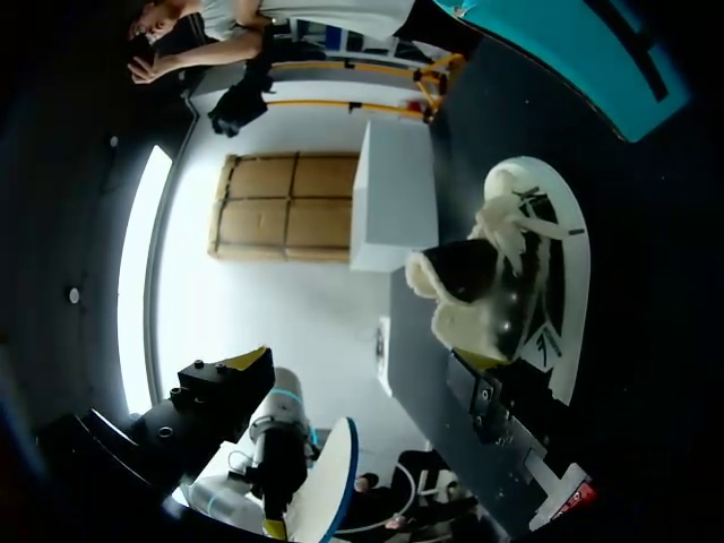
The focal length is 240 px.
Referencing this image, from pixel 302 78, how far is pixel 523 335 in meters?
2.240

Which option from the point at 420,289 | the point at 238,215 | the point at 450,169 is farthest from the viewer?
the point at 238,215

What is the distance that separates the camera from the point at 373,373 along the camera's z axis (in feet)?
5.213

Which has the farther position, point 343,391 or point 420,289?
point 343,391

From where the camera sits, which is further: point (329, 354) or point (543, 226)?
point (329, 354)

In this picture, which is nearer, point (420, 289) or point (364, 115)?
point (420, 289)

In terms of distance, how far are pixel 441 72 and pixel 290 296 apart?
2.328 metres

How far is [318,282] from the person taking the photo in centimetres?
161.9

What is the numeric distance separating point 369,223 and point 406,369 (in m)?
0.384

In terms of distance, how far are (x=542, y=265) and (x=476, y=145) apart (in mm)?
244

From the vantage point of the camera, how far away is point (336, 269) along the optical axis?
1.637m

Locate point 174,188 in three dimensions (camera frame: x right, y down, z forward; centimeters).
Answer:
(-171.9, -73.1, 162.0)

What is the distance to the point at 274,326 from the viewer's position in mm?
1559

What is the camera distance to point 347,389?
1559 millimetres

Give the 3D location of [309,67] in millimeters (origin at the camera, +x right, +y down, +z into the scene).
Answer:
(-455, -1765, 1520)

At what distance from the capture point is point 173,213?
5.225 feet

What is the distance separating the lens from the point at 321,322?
1.594 meters

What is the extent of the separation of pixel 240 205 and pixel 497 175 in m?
1.699

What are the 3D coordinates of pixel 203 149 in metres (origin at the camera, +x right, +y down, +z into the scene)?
(-1.482, -1.104, 1.681)

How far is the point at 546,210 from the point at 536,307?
71mm

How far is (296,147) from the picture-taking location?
171.1 centimetres

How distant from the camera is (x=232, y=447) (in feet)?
4.268

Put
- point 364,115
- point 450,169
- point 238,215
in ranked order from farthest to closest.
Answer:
1. point 364,115
2. point 238,215
3. point 450,169
